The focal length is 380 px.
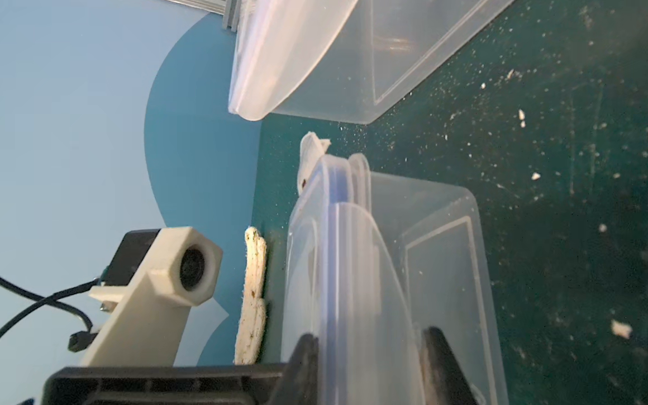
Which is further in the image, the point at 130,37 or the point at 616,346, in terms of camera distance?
the point at 130,37

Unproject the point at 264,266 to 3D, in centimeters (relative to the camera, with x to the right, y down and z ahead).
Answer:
(-7.1, 7.0, 49.3)

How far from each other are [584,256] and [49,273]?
2.286 feet

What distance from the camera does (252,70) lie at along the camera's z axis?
0.519ft

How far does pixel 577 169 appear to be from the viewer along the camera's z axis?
101mm

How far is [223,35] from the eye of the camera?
0.735 metres

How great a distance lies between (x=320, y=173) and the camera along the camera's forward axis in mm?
107

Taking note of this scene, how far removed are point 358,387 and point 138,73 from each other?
28.78 inches

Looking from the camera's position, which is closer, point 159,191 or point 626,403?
point 626,403

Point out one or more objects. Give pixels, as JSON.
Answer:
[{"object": "small box", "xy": [452, 234]}]

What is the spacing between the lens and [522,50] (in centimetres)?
12.3

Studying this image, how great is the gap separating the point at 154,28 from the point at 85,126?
207mm

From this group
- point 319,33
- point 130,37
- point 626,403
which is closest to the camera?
point 626,403

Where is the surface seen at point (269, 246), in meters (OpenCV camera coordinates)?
(-0.066, 0.048, 0.501)

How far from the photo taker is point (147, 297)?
0.620 ft

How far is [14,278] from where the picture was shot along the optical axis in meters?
0.598

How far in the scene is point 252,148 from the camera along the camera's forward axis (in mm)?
714
